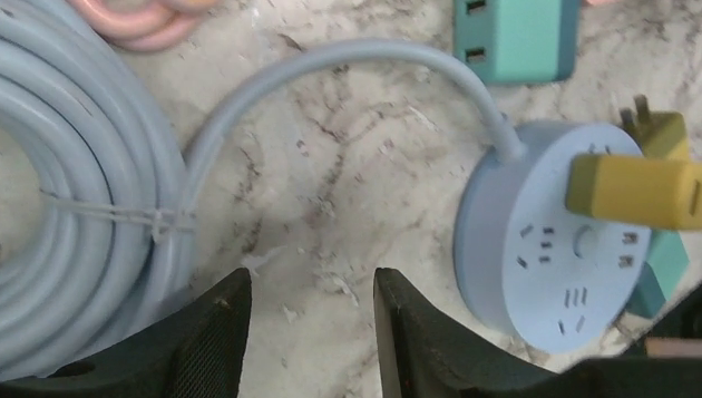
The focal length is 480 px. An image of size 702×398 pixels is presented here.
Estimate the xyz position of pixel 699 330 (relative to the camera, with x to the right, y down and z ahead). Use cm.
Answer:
(25.0, 9.5, 34.7)

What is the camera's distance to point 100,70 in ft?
0.358

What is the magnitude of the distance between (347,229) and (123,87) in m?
0.101

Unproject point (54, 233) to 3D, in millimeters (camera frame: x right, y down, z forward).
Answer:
(-73, 9, 116)

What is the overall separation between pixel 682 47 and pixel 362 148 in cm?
22.6

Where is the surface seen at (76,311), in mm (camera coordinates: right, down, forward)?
(-67, 27, 114)

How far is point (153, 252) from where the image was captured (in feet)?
0.408

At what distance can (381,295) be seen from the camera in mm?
123

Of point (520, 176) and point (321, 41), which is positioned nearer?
point (321, 41)

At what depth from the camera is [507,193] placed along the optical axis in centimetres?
20.0

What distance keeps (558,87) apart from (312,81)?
0.439 ft

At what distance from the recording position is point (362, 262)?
198 mm

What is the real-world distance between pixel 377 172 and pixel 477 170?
0.053 meters

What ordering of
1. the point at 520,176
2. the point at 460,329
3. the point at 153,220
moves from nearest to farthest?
the point at 460,329 → the point at 153,220 → the point at 520,176

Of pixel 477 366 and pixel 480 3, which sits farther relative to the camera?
pixel 480 3

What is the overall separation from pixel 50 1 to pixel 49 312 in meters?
0.071

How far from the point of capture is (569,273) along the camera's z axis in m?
0.221

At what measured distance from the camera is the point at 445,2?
0.199m

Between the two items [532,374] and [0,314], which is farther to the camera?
[0,314]

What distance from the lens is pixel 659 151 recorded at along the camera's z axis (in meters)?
0.248

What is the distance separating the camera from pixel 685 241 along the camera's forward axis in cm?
33.1

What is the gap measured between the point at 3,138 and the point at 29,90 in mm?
39

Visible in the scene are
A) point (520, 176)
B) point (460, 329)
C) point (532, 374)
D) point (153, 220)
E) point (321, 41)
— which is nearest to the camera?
point (532, 374)
